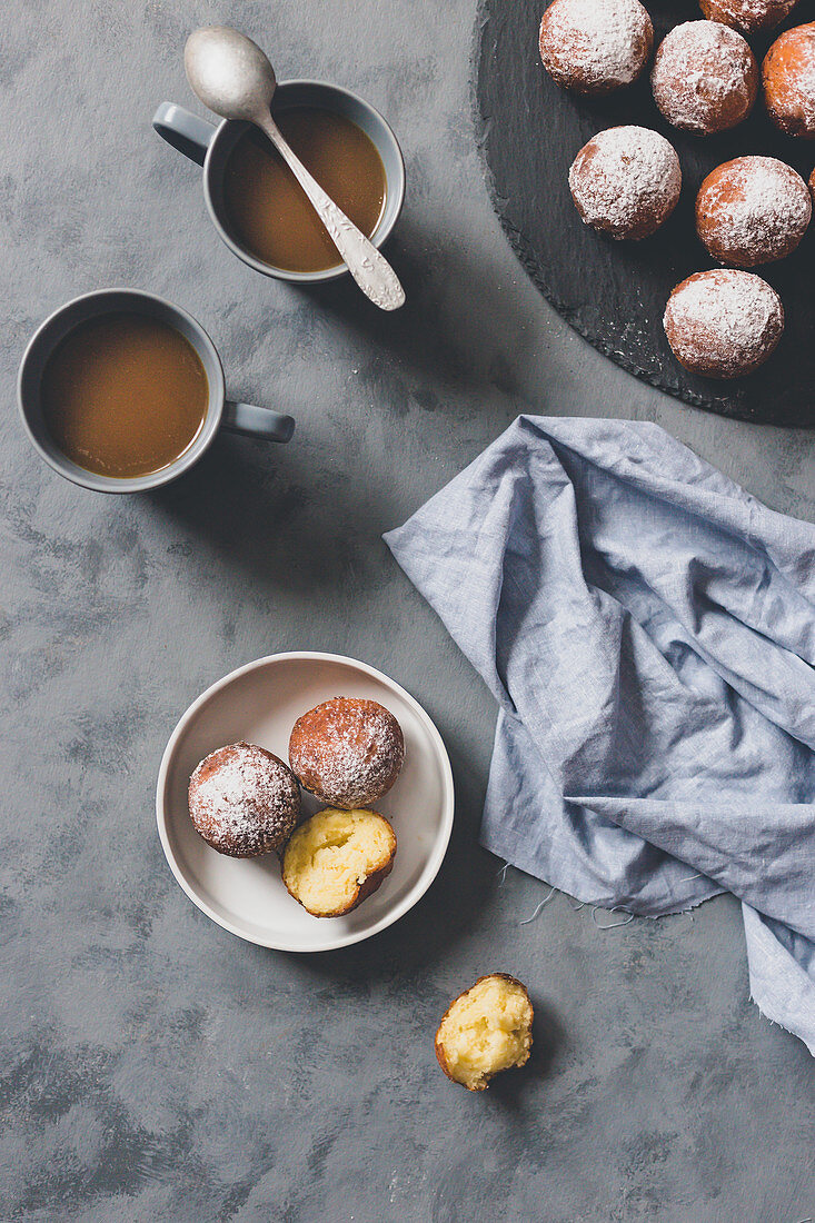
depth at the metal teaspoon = 544mm
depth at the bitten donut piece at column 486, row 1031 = 586mm
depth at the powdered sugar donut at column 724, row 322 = 574mm
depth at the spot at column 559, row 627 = 598mm
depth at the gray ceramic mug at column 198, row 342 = 552mm
